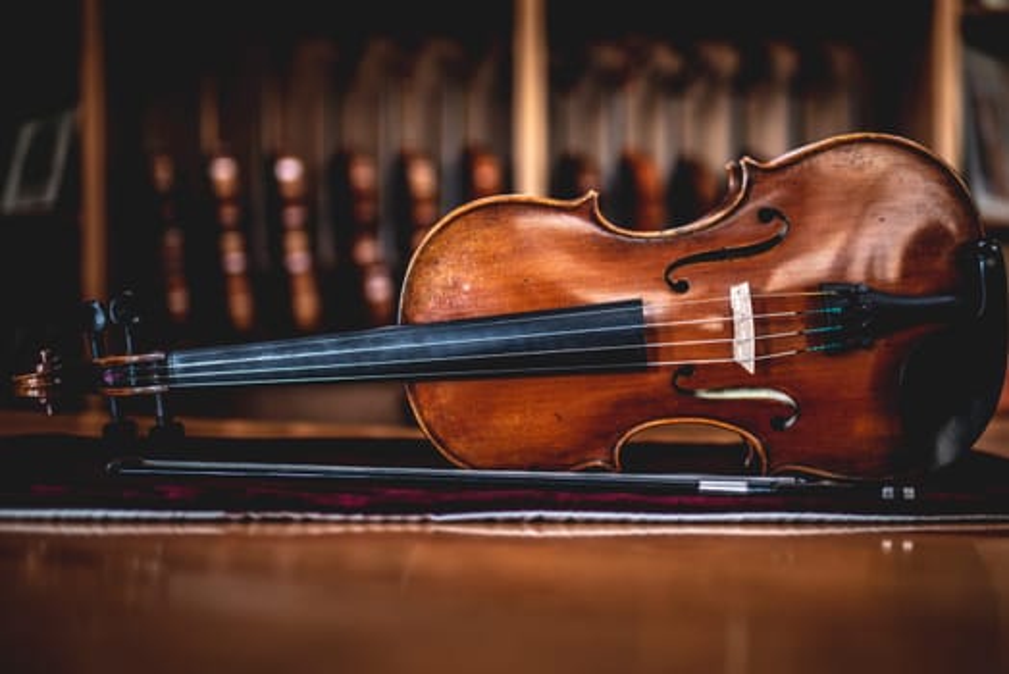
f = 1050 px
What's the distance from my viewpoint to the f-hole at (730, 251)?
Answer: 48.2 cm
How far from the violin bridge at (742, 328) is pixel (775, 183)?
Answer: 6.9 cm
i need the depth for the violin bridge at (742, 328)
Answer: 47.2 cm
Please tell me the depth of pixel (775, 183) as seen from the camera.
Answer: 48.2 cm
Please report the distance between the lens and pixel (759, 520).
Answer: 41.7 cm
